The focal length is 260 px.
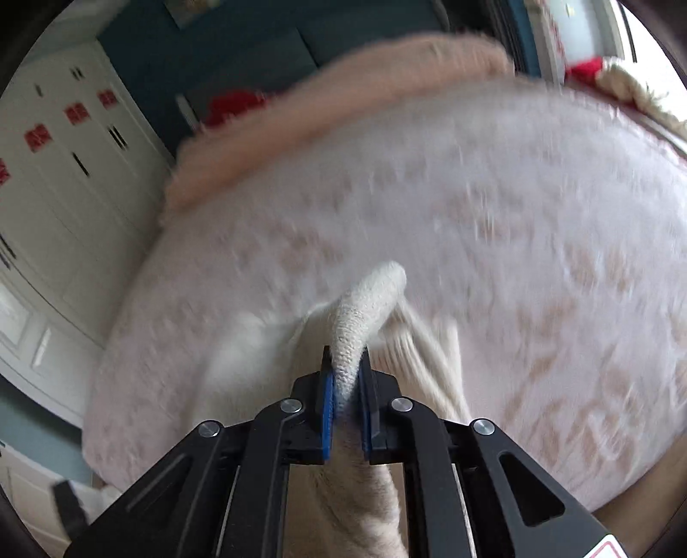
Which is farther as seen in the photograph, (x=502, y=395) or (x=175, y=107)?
(x=175, y=107)

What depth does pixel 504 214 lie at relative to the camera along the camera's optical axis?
0.299 m

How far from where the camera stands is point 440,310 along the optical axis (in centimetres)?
25.7

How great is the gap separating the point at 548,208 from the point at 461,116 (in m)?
0.440

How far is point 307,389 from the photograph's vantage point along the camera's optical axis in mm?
91

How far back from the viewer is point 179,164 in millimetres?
1013

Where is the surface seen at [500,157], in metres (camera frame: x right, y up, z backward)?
(0.283, 0.242, -0.379)

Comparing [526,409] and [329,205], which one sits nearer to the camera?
[526,409]

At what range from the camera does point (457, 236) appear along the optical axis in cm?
30.9

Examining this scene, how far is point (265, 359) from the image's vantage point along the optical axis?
0.273 meters

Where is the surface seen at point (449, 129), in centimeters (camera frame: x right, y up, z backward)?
(24.9, 38.4, -51.5)

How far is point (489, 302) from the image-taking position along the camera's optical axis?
0.782 feet

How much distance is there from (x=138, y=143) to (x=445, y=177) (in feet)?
6.834

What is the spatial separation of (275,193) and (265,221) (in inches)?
4.76

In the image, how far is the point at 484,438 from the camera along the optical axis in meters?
0.058

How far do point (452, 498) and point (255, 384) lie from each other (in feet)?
0.804

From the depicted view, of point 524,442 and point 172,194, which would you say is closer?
point 524,442
